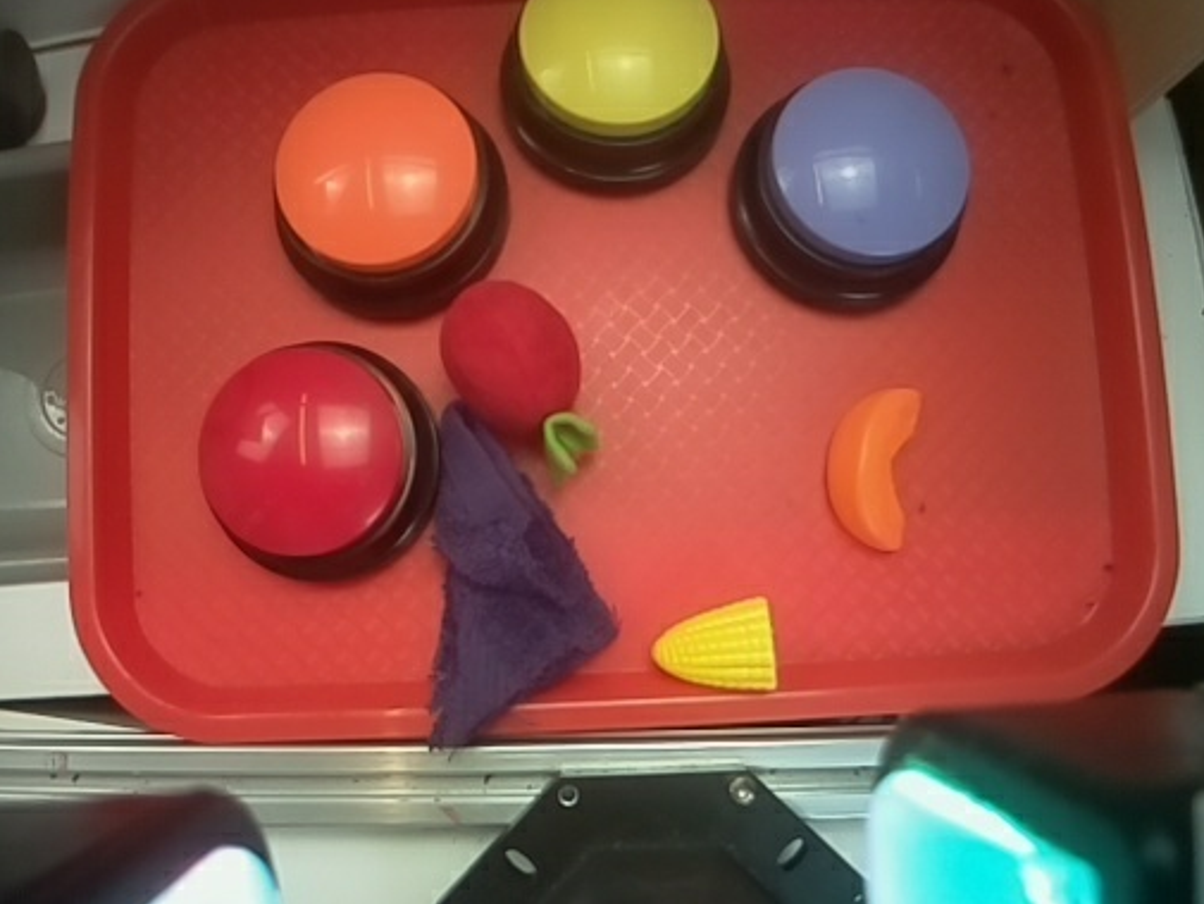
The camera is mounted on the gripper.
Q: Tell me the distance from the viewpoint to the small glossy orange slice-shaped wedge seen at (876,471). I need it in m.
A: 0.28 m from the camera.
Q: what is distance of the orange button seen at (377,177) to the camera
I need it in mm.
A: Looks like 263 mm.
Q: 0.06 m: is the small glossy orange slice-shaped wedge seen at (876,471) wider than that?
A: No
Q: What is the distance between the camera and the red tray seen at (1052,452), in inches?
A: The red tray seen at (1052,452) sits about 12 in away.
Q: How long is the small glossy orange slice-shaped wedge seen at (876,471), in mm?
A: About 55 mm.
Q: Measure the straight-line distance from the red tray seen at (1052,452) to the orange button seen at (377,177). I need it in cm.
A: They're about 27 cm apart.
